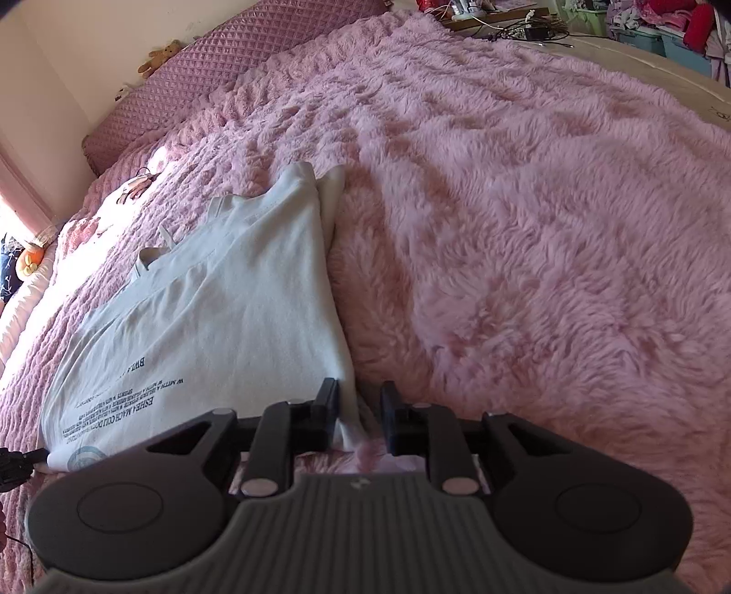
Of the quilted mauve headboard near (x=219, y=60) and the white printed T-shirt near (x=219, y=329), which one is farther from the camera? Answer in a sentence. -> Seen from the camera, of the white printed T-shirt near (x=219, y=329) and the quilted mauve headboard near (x=219, y=60) the further one is the quilted mauve headboard.
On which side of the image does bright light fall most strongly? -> The left side
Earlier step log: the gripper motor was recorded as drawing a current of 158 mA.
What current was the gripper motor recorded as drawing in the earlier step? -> The gripper motor was recorded as drawing 158 mA.
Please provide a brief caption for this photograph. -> Gripper facing a garment on a bed
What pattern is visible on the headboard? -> A quilted diamond pattern
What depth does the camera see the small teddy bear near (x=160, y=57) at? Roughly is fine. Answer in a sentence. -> Along the camera's viewing axis, the small teddy bear near (x=160, y=57) is 1347 mm out.
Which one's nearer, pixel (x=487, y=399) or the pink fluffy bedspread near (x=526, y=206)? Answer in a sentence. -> Checking pixel (x=487, y=399) against the pink fluffy bedspread near (x=526, y=206), the one with less depth is pixel (x=487, y=399).
